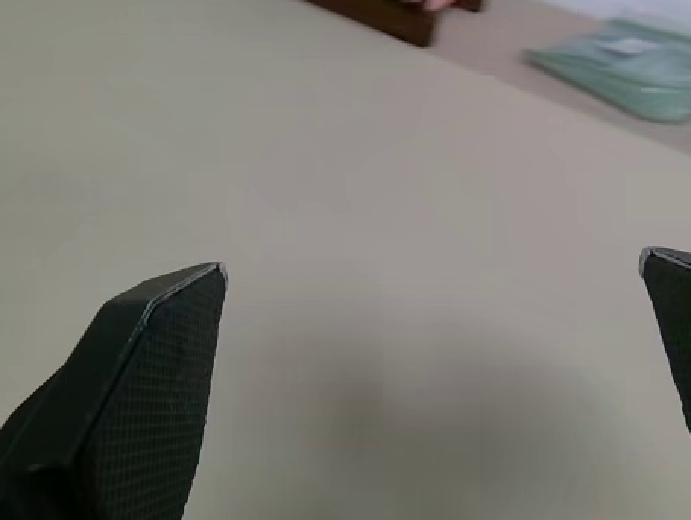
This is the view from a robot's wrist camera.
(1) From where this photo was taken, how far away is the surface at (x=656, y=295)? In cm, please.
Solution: 9.6
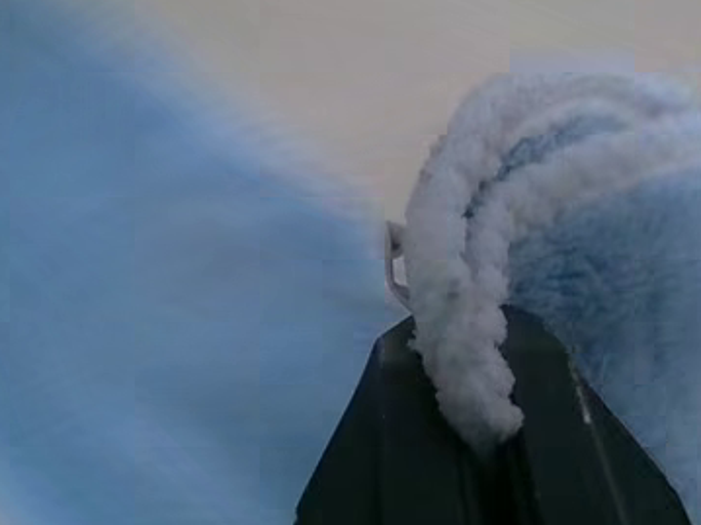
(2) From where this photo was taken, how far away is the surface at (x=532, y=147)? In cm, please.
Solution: 8.9
